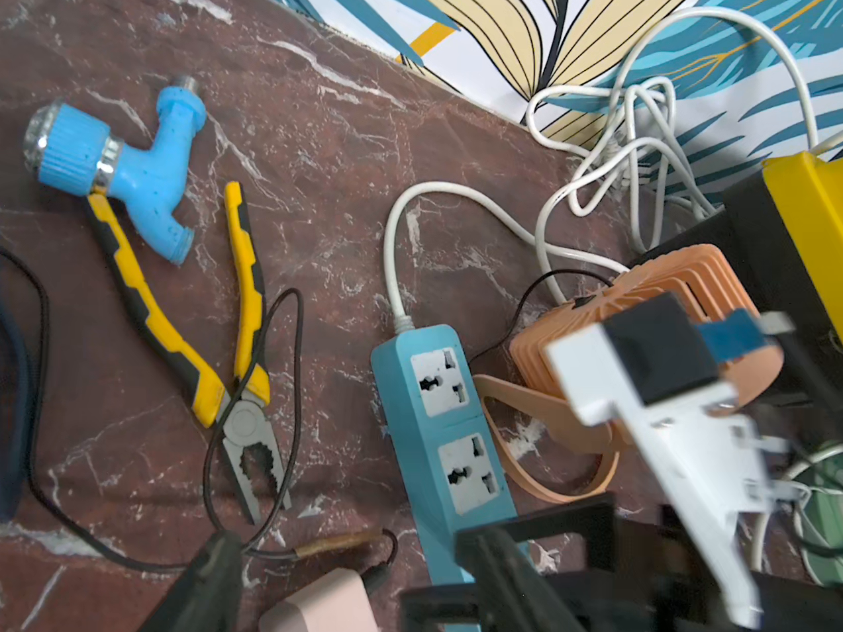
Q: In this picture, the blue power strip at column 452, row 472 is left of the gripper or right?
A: Right.
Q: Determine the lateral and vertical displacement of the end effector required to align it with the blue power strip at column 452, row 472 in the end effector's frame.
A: 55 millimetres to the right, 109 millimetres down.
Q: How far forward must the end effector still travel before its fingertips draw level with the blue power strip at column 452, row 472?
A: 120 millimetres.
